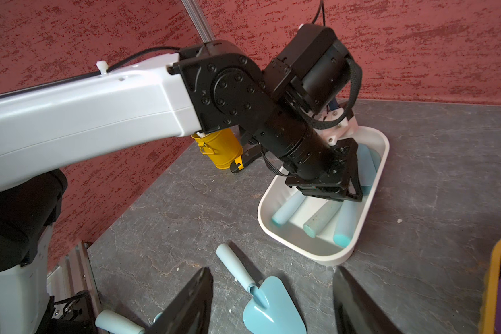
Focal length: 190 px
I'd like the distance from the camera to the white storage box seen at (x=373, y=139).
14.0 inches.

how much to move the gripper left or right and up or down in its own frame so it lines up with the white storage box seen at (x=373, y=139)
7.4 inches right, 1.0 inches down.

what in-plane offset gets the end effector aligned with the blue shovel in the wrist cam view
0.1 inches right, 8.1 inches down.

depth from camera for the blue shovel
10.6 inches.

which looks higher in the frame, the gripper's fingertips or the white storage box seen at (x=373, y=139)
The white storage box seen at (x=373, y=139).

